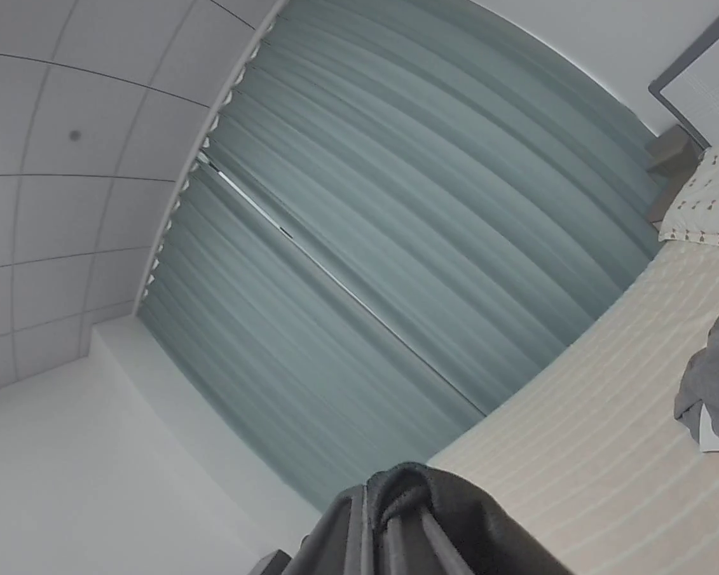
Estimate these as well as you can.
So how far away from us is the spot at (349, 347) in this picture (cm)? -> Roughly 194.6 centimeters.
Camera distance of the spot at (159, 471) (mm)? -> Estimated at 2134 millimeters.
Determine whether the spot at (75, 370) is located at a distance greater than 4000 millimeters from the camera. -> nope
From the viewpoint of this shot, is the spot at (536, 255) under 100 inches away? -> yep
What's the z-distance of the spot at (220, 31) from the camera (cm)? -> Its depth is about 165.3 centimeters.
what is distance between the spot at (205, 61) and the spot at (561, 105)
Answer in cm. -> Roughly 204.8 centimeters.
